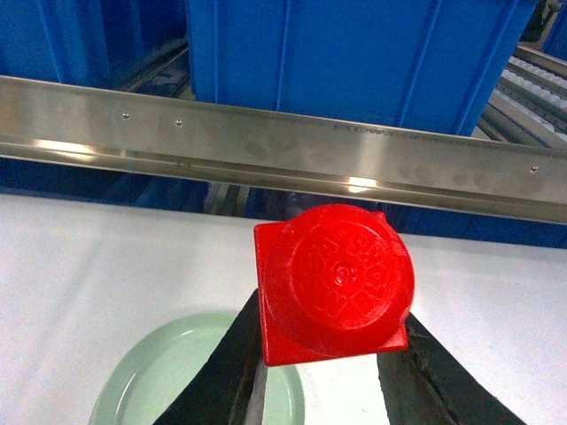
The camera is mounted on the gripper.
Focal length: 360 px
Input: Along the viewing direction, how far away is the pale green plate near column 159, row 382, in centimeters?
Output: Close to 34cm.
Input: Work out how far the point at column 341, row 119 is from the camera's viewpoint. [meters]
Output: 0.39m, roughly.
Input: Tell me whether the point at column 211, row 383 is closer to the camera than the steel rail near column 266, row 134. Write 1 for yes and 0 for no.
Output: 1
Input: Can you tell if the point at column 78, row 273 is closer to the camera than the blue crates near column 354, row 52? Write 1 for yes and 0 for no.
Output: 0
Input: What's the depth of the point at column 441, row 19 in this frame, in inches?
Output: The camera is 13in from the point at column 441, row 19.
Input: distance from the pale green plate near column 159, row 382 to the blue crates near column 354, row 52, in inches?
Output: ~15in
